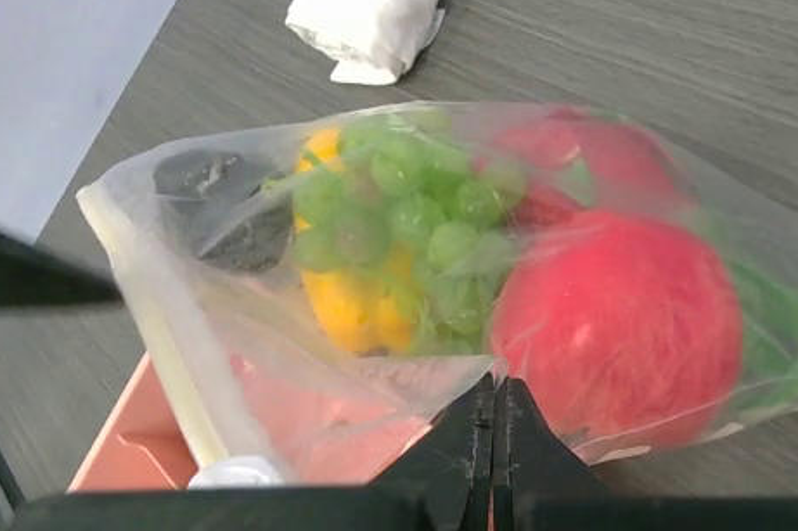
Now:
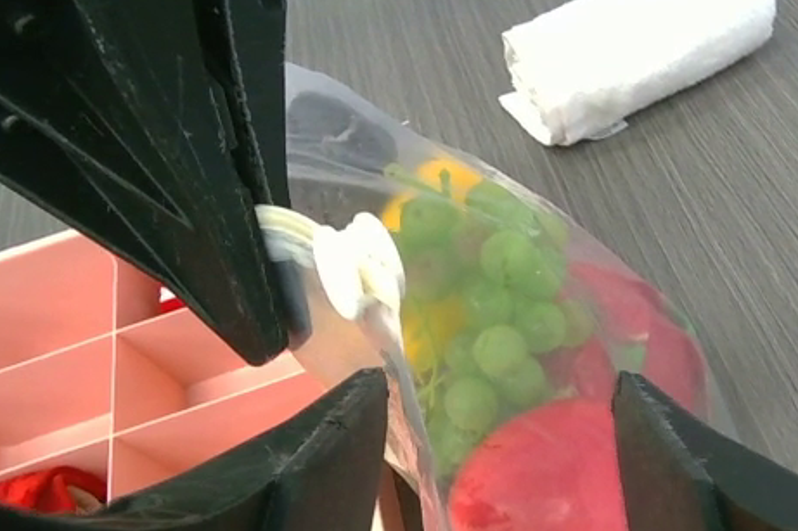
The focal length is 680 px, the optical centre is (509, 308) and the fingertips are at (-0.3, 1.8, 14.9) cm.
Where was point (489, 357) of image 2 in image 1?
[446, 259]
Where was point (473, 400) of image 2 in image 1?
[460, 307]
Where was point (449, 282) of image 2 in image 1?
[377, 230]
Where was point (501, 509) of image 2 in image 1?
[541, 367]
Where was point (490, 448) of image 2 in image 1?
[501, 331]
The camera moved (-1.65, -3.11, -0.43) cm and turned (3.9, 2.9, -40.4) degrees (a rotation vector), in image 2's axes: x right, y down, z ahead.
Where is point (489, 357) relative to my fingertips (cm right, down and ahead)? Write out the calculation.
Match in image 1: (446, 259)
Lens distortion: small
With the camera's turn undone = (446, 259) rotated by (-3.9, -2.9, 40.4) degrees = (445, 261)
Shift in y = 261 − 357 = -96 px
Pixels from centre = 261 − 308 = -47 px
Depth = (focal length × move down − pixels from centre × move ahead) ÷ shift = (680 × (-3.11) − (-47) × (-0.43)) ÷ (-96) = (-2114.8 − 20.21) ÷ (-96) = -2135.01 ÷ (-96) = 22.2 cm
Right of the camera = (x − centre x) × depth ÷ focal length = (489 − 509) × 22.2 ÷ 680 = -0.7 cm
Down from the camera = (y − centre y) × depth ÷ focal length = (357 − 308) × 22.2 ÷ 680 = 1.6 cm
Offset = (right, down, depth) − fingertips = (-0.7, 1.6, 22.2) − (-0.3, 1.8, 14.9) = (-0.4, -0.2, 7.3) cm
Between the fingers? no
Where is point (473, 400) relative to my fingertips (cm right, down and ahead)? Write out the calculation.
Match in image 1: (460, 307)
Lens distortion: small
With the camera's turn undone = (460, 307) rotated by (-3.9, -2.9, 40.4) degrees = (425, 306)
Shift in y = 306 − 400 = -94 px
Pixels from centre = 306 − 308 = -2 px
Depth = (focal length × move down − pixels from centre × move ahead) ÷ shift = (680 × (-3.11) − (-2) × (-0.43)) ÷ (-94) = (-2114.8 − 0.86) ÷ (-94) = -2115.66 ÷ (-94) = 22.5 cm
Right of the camera = (x − centre x) × depth ÷ focal length = (473 − 509) × 22.5 ÷ 680 = -1.2 cm
Down from the camera = (y − centre y) × depth ÷ focal length = (400 − 308) × 22.5 ÷ 680 = 3.0 cm
Offset = (right, down, depth) − fingertips = (-1.2, 3.0, 22.5) − (-0.3, 1.8, 14.9) = (-0.9, 1.2, 7.6) cm
Between the fingers? no
